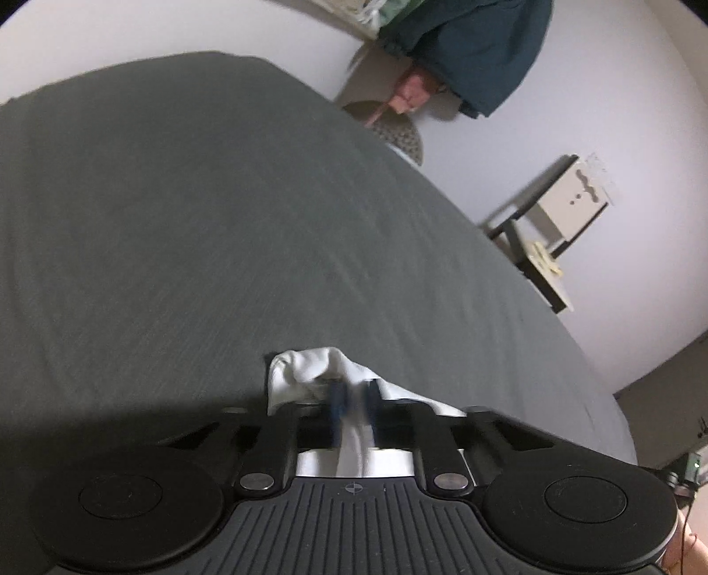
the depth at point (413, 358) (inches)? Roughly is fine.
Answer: 10
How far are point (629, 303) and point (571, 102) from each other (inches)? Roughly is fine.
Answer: 55
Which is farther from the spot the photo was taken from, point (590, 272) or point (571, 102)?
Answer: point (590, 272)
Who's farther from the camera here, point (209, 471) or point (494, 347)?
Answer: point (494, 347)
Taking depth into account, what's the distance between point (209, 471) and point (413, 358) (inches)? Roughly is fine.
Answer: 8
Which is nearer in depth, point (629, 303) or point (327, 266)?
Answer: point (327, 266)
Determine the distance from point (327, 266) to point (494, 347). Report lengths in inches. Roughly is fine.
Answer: 8
